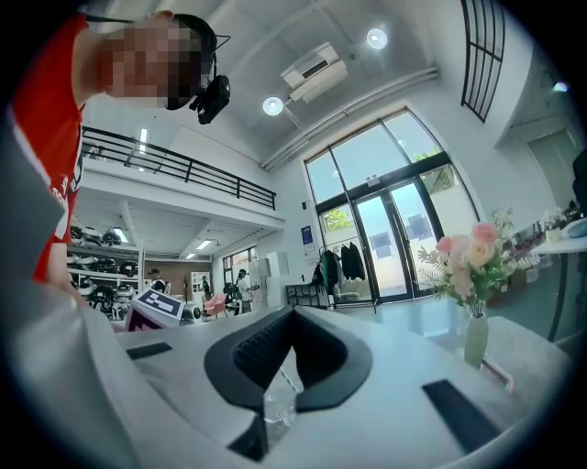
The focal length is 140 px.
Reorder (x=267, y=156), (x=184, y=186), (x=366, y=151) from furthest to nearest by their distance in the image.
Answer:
(x=267, y=156) > (x=366, y=151) > (x=184, y=186)

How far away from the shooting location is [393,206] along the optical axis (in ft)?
9.084

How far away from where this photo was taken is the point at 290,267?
385.9 cm

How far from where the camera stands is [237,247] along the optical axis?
577.7cm

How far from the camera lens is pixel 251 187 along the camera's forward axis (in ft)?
12.699

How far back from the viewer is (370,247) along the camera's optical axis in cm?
307.8

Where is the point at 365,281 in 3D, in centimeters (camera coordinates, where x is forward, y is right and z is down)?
(299.3, 171.9, 113.9)

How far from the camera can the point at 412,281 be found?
7.631 ft

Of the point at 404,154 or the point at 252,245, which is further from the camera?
the point at 252,245

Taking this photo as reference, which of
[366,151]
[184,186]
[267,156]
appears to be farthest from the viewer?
[267,156]

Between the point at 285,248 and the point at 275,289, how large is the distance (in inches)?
47.19

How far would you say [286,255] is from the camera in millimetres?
4009

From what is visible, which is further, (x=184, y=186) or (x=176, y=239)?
(x=176, y=239)

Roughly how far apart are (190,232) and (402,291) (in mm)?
5923

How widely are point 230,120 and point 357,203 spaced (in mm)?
4661

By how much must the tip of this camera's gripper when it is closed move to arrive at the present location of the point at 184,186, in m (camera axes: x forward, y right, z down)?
(2.116, -2.112, -0.986)

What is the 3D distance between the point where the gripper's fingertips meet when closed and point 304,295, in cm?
350.0

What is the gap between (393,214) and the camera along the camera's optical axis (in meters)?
2.760

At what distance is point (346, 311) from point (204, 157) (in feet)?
16.359

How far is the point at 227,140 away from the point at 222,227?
268.1cm

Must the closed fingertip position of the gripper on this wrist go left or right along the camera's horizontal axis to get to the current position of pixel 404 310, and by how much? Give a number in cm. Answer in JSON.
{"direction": "right", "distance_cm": 198.4}

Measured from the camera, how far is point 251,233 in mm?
4909

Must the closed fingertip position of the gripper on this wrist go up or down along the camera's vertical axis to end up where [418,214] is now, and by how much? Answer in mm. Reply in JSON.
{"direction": "up", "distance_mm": 469}

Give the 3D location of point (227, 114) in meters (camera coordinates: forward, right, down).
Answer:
(3.252, -2.059, -3.734)

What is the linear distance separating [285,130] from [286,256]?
171.45 inches

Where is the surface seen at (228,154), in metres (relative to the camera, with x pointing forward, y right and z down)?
(3.525, -1.893, -2.344)
